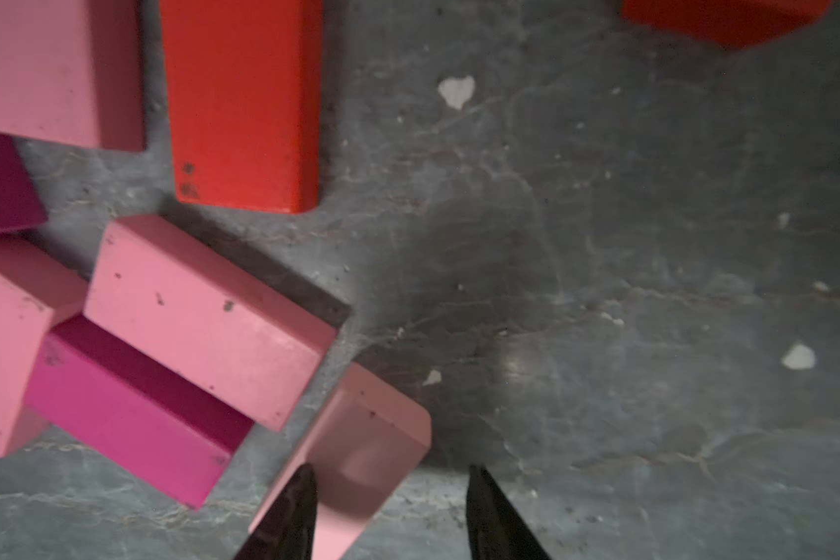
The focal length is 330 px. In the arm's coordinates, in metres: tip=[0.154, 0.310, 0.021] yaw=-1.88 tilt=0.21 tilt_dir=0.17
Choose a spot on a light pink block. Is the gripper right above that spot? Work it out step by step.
Light pink block: at (370, 444)
Going straight down, the gripper lands at: (399, 472)
Offset right in the image ≈ -0.009 m
Offset up in the image ≈ 0.008 m
Image right, in the arm's axes = (cos(yaw), sin(yaw)) = (cos(-1.88), sin(-1.88)) = (-0.304, -0.953)
Image up, in the arm's axes = (-sin(yaw), cos(yaw)) = (0.953, -0.304)
Move = offset right × image right + offset up × image up = -0.009 × (-0.304, -0.953) + 0.008 × (0.953, -0.304) = (0.010, 0.006) m
Target = tip + move = (0.154, 0.310) + (0.010, 0.006) = (0.164, 0.316) m
Length of the move = √(0.010² + 0.006²) = 0.012 m
Lined up (within 0.02 m)? 0.012 < 0.02, so yes
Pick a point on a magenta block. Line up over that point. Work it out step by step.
Magenta block: at (134, 413)
Going straight down, the gripper lands at: (399, 472)
Offset right in the image ≈ -0.080 m
Offset up in the image ≈ 0.012 m
Image right, in the arm's axes = (cos(yaw), sin(yaw)) = (cos(-1.88), sin(-1.88)) = (-0.304, -0.953)
Image up, in the arm's axes = (-sin(yaw), cos(yaw)) = (0.953, -0.304)
Move = offset right × image right + offset up × image up = -0.080 × (-0.304, -0.953) + 0.012 × (0.953, -0.304) = (0.036, 0.073) m
Target = tip + move = (0.154, 0.310) + (0.036, 0.073) = (0.190, 0.383) m
Length of the move = √(0.036² + 0.073²) = 0.081 m
Lined up to begin with (within 0.02 m)? 0.081 ≥ 0.02, so no
